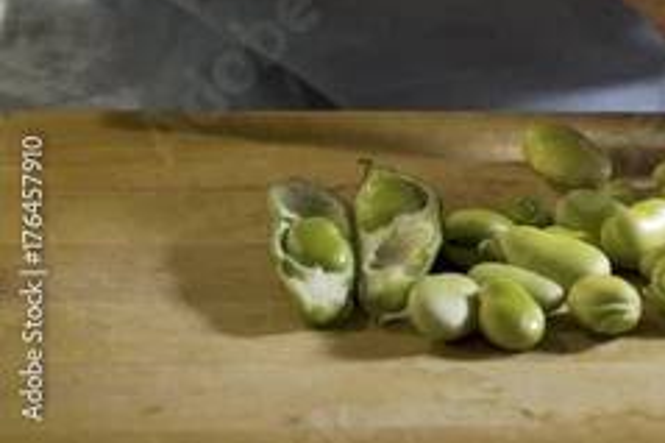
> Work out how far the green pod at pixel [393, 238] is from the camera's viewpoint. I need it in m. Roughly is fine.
1.3 meters
